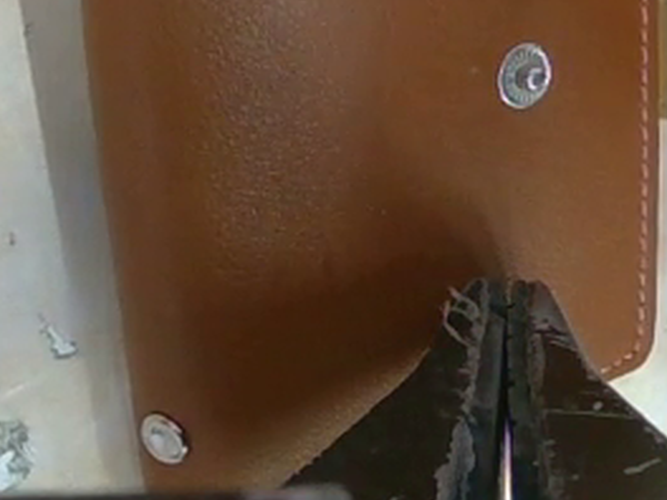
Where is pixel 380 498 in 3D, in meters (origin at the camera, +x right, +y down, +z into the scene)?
(0.004, 0.018, 0.081)

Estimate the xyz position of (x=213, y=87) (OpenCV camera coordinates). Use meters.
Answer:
(-0.013, -0.018, 0.124)

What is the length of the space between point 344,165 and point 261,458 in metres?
0.038

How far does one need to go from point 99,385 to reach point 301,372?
0.026 metres

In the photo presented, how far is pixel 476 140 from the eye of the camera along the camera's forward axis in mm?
142

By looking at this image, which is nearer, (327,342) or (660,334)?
(327,342)

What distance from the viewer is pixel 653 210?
162 millimetres

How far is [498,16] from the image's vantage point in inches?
5.44

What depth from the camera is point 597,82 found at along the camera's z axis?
14.9 centimetres

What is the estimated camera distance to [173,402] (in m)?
0.135

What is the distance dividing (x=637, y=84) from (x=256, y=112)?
5.8cm

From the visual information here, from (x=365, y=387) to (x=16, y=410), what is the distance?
0.042m

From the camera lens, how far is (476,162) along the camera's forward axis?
0.143 meters

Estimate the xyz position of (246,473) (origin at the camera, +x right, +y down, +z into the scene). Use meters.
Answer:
(-0.010, 0.027, 0.139)

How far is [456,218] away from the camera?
0.471ft

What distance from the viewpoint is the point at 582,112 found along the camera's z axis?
14.9 centimetres

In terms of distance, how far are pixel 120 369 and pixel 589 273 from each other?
0.066 m

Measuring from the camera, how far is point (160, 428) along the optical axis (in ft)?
0.448

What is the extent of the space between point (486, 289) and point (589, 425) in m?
0.049
